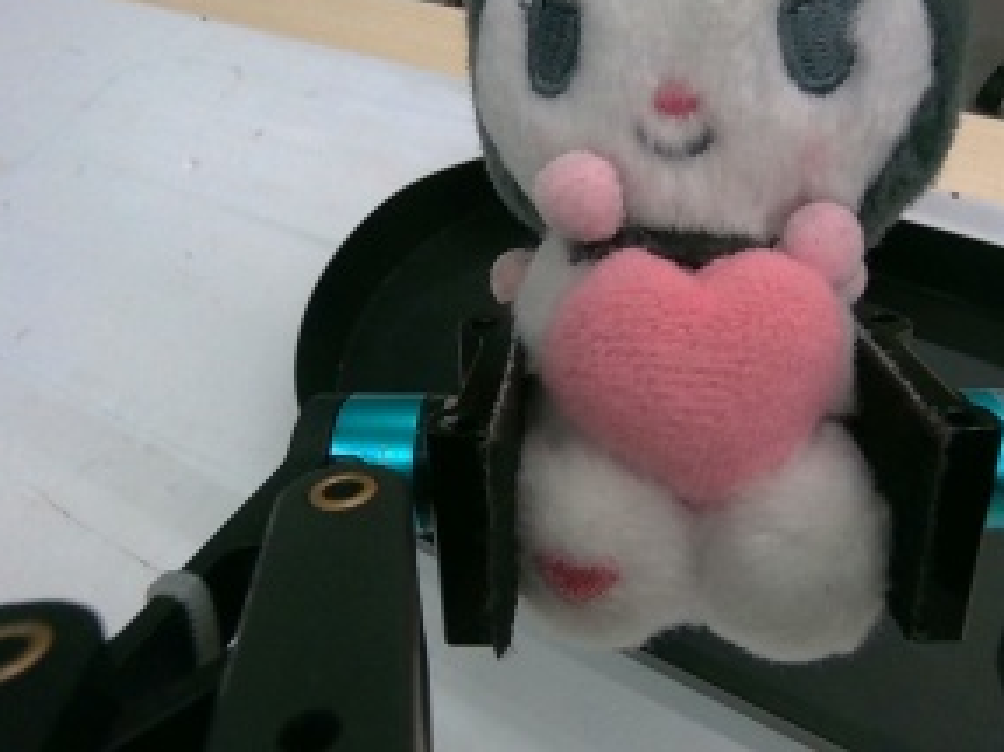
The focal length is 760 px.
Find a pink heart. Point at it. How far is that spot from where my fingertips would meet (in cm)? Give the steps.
Where the fingertips would meet: pixel (657, 375), depth ≈ 11.2 cm
Pink heart: pixel (694, 358), depth ≈ 7.5 cm
Forward = object depth − fingertip depth = 7.5 − 11.2 = -3.7 cm
Right of the fingertips ≈ 0.1 cm
Down from the fingertips ≈ -0.4 cm
Straight-line distance = √(forward² + right² + down²) = √((-3.7)² + 0.1² + (-0.4)²) = 3.7 cm
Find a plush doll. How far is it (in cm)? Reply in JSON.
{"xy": [718, 50], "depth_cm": 7.5}
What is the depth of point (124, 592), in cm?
23.9
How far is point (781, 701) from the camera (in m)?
0.19
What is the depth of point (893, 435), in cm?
8.1
